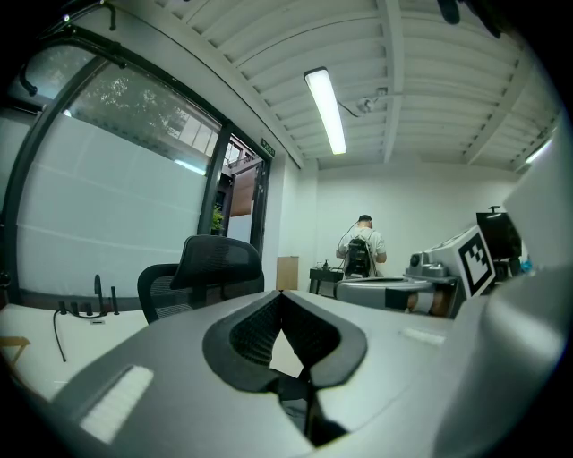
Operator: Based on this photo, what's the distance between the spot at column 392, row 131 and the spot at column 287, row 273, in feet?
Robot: Approximately 8.4 feet.
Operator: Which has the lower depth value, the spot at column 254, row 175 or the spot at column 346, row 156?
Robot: The spot at column 254, row 175.
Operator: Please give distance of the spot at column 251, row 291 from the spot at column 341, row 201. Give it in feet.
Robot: Approximately 7.2 feet.
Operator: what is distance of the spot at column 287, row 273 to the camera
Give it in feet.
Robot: Approximately 6.6 feet.
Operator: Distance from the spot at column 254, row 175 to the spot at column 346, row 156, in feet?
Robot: Approximately 5.9 feet.
